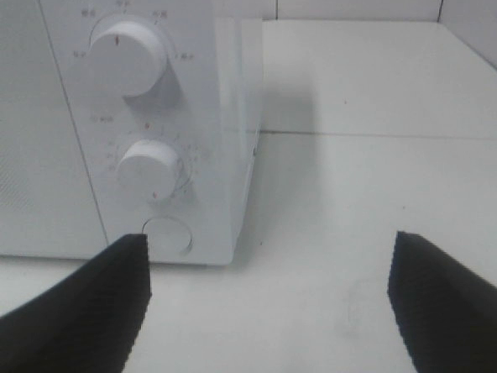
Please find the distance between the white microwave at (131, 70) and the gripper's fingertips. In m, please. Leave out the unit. 0.147
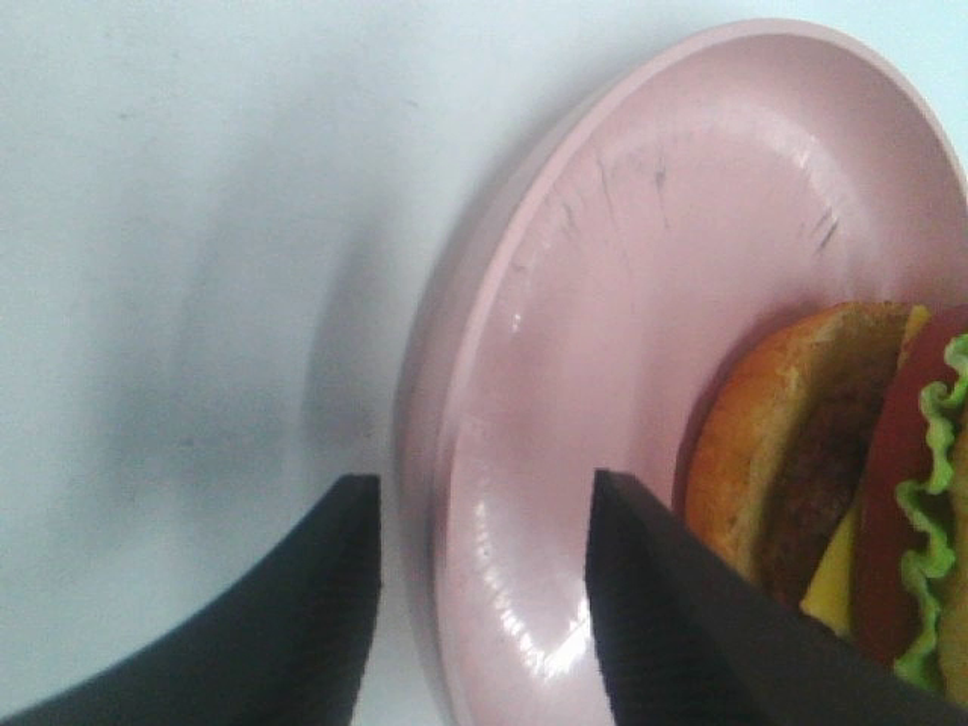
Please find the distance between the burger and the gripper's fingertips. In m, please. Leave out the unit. 0.092
